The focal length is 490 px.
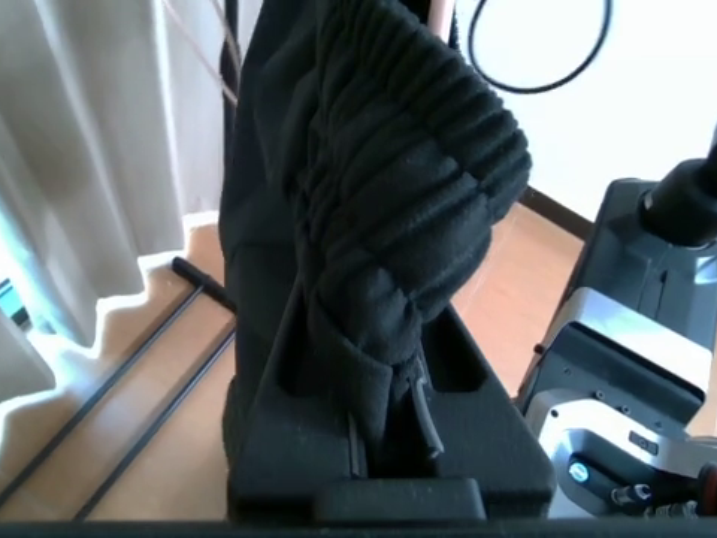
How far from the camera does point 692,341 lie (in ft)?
1.741

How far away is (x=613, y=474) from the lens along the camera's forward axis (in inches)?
18.20

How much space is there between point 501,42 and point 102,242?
1329 millimetres

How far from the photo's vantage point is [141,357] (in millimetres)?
1222

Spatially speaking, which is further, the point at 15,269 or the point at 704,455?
the point at 15,269

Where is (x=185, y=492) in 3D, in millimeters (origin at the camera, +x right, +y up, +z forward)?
(-396, -512, 1078)

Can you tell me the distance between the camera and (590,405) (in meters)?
0.485

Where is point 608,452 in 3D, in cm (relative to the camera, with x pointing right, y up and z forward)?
(23.3, -17.2, 46.7)

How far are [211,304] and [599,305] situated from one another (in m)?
1.053

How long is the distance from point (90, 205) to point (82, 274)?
8.19 inches

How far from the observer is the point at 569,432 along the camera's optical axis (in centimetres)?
47.0

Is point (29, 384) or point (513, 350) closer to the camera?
point (29, 384)

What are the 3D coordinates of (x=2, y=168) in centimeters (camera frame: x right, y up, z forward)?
(-52.9, 15.0, 67.9)

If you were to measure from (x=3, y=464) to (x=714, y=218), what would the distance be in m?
1.374

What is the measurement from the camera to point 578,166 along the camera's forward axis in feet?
5.533

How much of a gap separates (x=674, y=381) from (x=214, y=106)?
0.989 metres

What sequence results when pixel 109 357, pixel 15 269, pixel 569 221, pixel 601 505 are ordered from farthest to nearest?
pixel 569 221 → pixel 109 357 → pixel 15 269 → pixel 601 505

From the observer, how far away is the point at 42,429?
1.084m

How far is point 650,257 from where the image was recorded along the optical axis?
1.900 feet

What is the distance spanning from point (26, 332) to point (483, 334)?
1.281 m

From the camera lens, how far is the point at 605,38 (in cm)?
139.6

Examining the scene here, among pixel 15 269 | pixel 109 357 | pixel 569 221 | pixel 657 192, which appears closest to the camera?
pixel 657 192

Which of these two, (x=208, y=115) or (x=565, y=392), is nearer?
(x=565, y=392)
